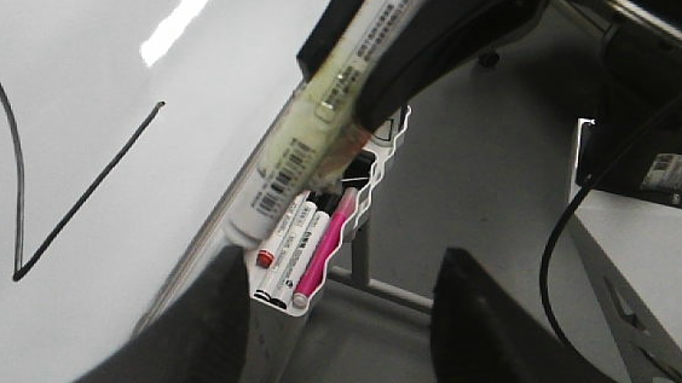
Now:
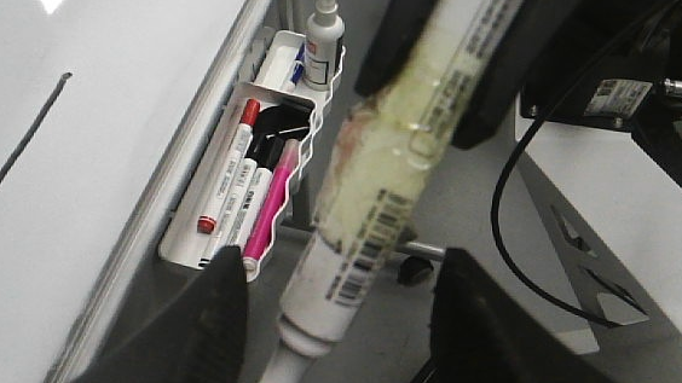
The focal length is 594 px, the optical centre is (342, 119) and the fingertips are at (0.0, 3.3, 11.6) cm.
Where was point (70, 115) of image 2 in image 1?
[161, 135]
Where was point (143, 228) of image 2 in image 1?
[206, 246]
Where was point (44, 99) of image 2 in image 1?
[140, 121]
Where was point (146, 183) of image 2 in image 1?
[215, 204]
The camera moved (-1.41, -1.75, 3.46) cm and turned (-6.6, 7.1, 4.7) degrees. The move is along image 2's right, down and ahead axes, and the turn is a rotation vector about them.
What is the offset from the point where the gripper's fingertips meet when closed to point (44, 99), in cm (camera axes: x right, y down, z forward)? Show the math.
Same point in image 1: (140, 121)
Lens distortion: small
Without the rotation = (140, 121) rotated by (6.6, -7.1, -4.7) degrees = (51, 71)
Parallax in y = 71 − 99 = -28 px
Pixels from centre = 71 − 119 = -48 px
Depth = (focal length × move down − pixels from centre × move ahead) ÷ parallax = (594 × (-1.75) − (-48) × 3.46) ÷ (-28) = (-1039.5 − (-166.08)) ÷ (-28) = -873.42 ÷ (-28) = 31.2 cm
Right of the camera ≈ -15.5 cm
Down from the camera ≈ -1.0 cm
From the fingertips = (right, down, depth) − fingertips = (-15.5, -1.0, 31.2) − (0.0, 3.3, 11.6) = (-15.5, -4.3, 19.6) cm
Would the fingertips close on that exact spot? no
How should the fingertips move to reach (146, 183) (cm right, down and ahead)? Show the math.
Same point in image 1: (215, 204)
Lens distortion: small
Without the rotation = (215, 204) rotated by (6.6, -7.1, -4.7) degrees = (142, 150)
Parallax in y = 150 − 183 = -33 px
Pixels from centre = 150 − 119 = 31 px
Depth = (focal length × move down − pixels from centre × move ahead) ÷ parallax = (594 × (-1.75) − 31 × 3.46) ÷ (-33) = (-1039.5 − 107.26) ÷ (-33) = -1146.76 ÷ (-33) = 34.8 cm
Right of the camera = (x − centre x) × depth ÷ focal length = (146 − 342) × 34.8 ÷ 594 = -11.5 cm
Down from the camera = (y − centre y) × depth ÷ focal length = (183 − 119) × 34.8 ÷ 594 = 3.7 cm
From the fingertips = (right, down, depth) − fingertips = (-11.5, 3.7, 34.8) − (0.0, 3.3, 11.6) = (-11.5, 0.4, 23.2) cm
Would the fingertips close on that exact spot? no
